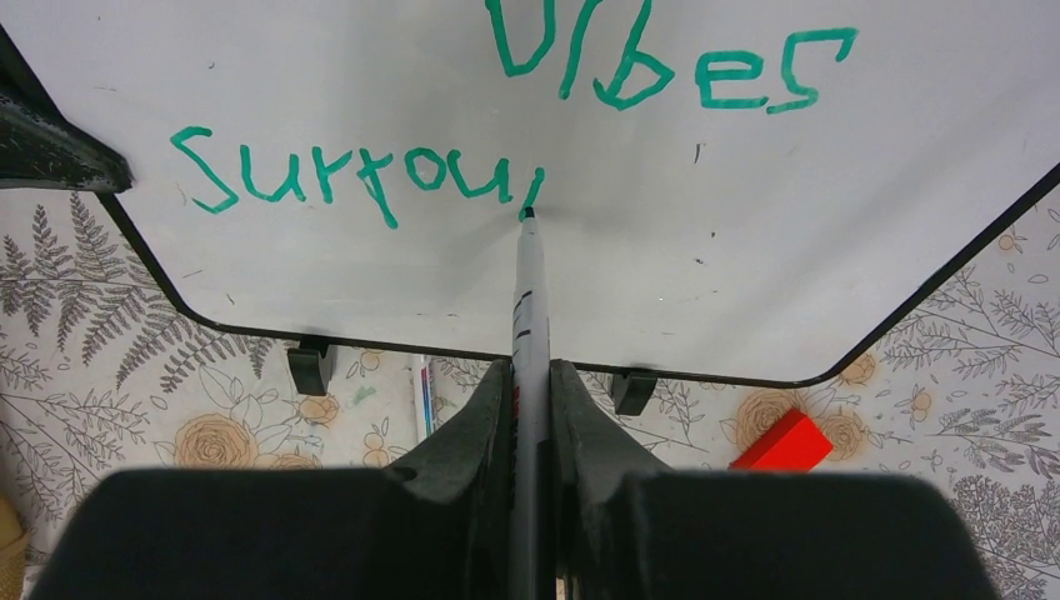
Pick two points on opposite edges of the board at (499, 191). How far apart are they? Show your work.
Actual span ≈ 28.4 cm
Endpoints: (130, 191), (1028, 191)
Span in the image = 1028 - 130 = 898 px
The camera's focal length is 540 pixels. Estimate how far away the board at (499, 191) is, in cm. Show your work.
Depth = focal length × actual span / span in the image = 540 × 28.4 / 898 = 17.1 cm
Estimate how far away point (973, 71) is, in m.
0.133
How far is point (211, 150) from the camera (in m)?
0.163
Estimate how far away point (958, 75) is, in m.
0.134
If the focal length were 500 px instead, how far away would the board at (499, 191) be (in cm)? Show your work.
Depth = focal length × actual span / span in the image = 500 × 28.4 / 898 = 15.8 cm
